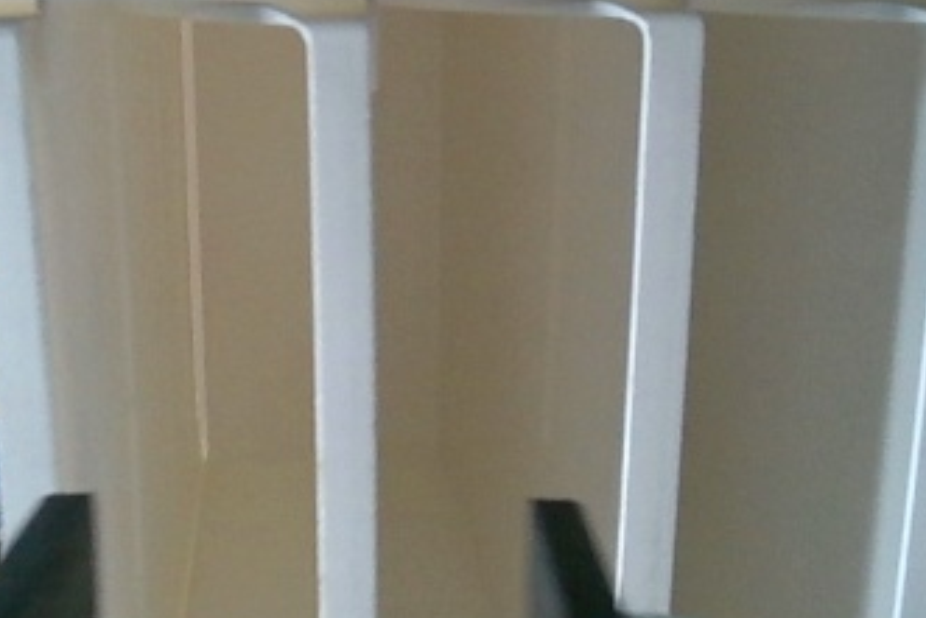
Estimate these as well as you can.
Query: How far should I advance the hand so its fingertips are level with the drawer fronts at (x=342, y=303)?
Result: 0.058 meters
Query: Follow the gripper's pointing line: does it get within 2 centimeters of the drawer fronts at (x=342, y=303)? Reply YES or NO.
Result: NO
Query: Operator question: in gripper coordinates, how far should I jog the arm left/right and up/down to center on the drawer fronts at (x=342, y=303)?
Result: 0.004 meters right / 0.031 meters up
